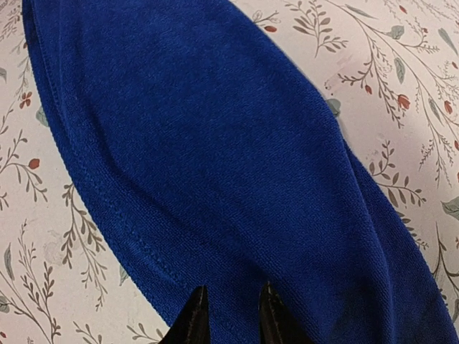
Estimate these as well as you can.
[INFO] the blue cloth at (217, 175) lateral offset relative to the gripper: left by 0.3 in
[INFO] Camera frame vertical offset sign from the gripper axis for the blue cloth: up
